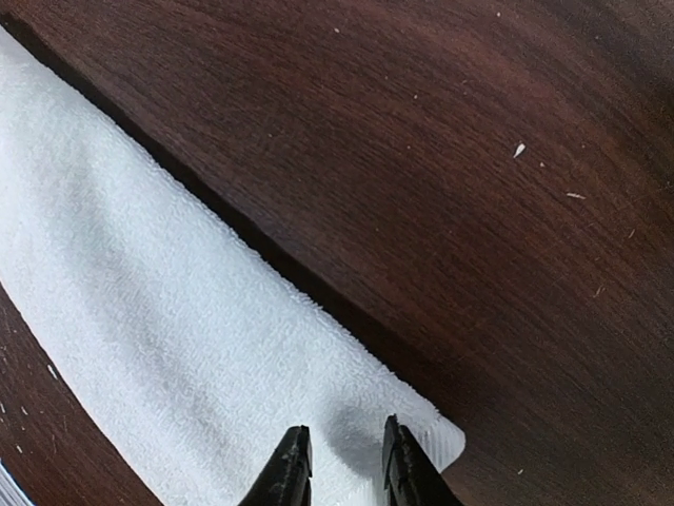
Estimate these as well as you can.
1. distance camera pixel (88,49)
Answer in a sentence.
The scene depth at pixel (88,49) is 13cm.
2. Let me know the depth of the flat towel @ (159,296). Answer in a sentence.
The photo places the flat towel @ (159,296) at a depth of 12cm.
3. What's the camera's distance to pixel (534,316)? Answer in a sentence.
The estimated depth of pixel (534,316) from the camera is 10cm.
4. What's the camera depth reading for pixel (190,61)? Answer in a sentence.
Pixel (190,61) has a depth from the camera of 12cm.
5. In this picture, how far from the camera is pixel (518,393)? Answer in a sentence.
Pixel (518,393) has a depth from the camera of 10cm.
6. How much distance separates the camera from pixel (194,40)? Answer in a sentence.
Pixel (194,40) has a depth from the camera of 11cm.
